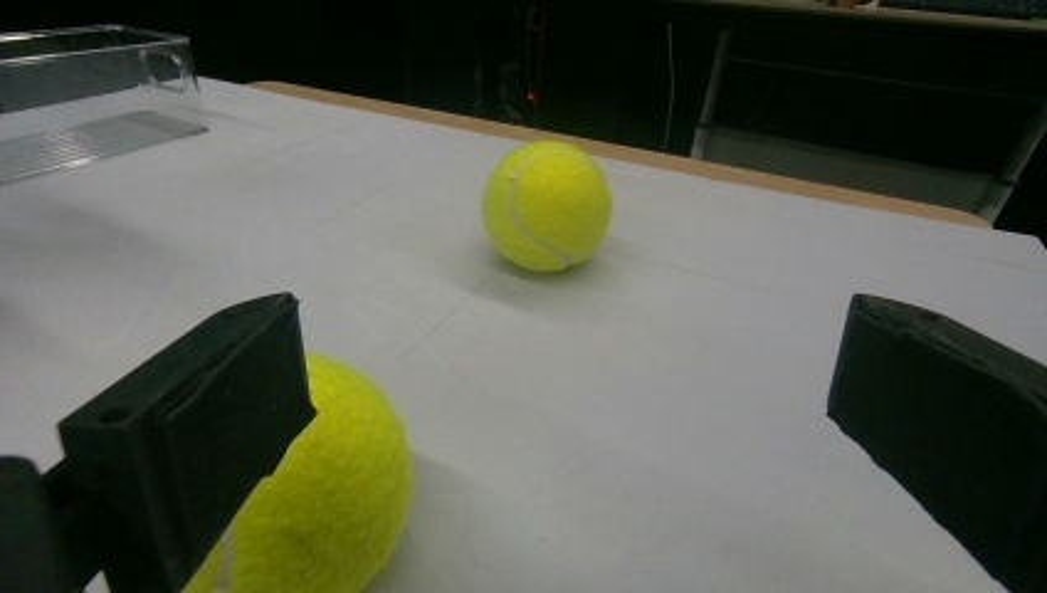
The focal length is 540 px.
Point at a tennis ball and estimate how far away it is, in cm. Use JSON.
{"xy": [546, 191], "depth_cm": 24.5}
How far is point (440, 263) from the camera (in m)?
0.289
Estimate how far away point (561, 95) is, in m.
1.764
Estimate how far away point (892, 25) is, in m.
1.171
